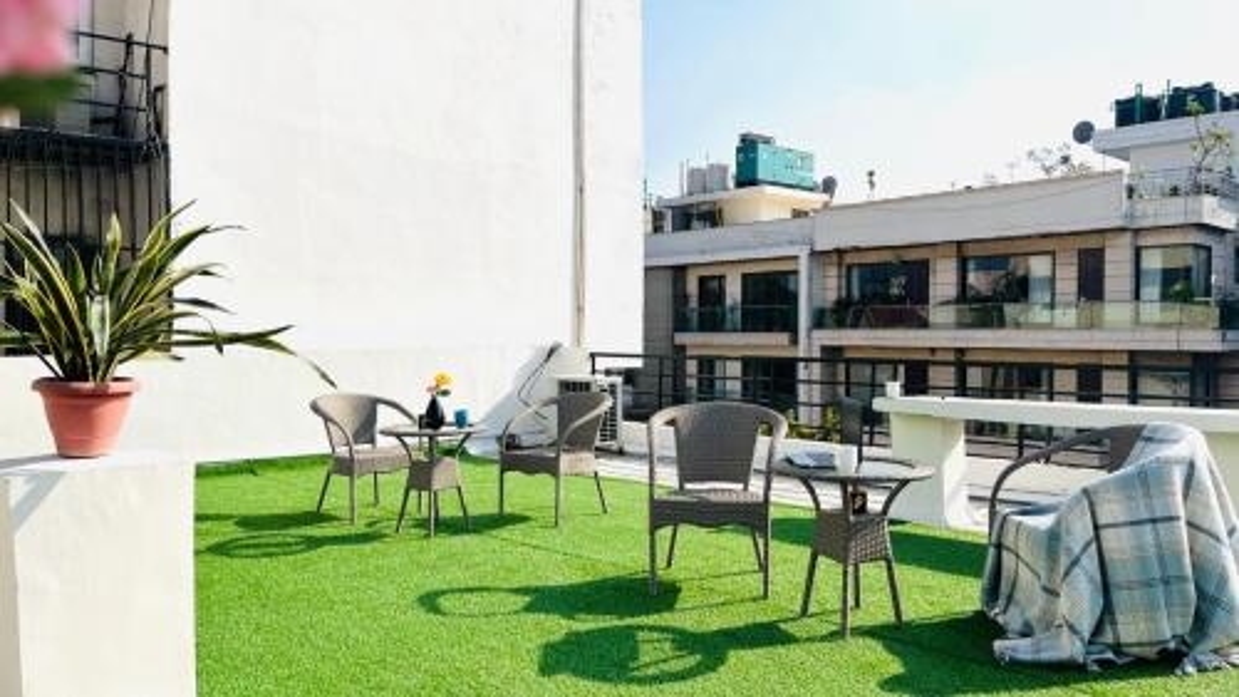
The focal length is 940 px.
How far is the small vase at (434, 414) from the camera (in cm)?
625.0
